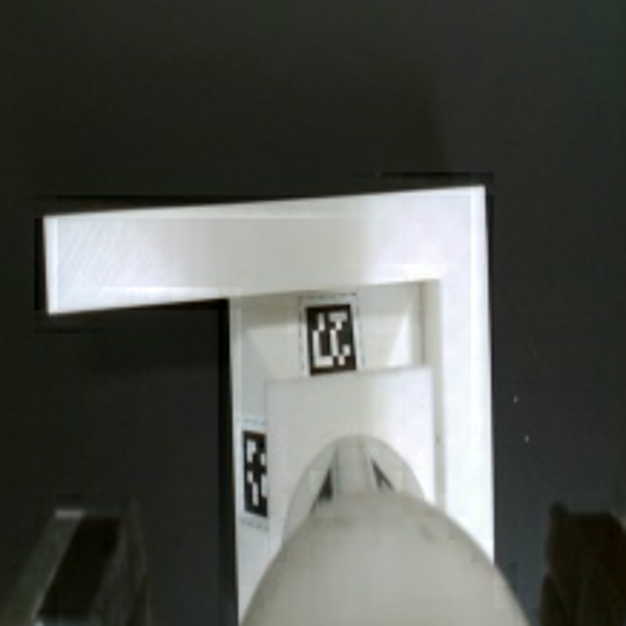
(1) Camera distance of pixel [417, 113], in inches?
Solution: 8.3in
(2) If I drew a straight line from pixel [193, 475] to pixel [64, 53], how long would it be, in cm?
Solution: 11.7cm
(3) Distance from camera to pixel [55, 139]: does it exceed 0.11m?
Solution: yep
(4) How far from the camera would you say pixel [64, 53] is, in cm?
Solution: 19.6cm
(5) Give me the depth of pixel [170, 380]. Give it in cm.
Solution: 20.4cm
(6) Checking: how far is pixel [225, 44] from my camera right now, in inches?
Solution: 7.9in
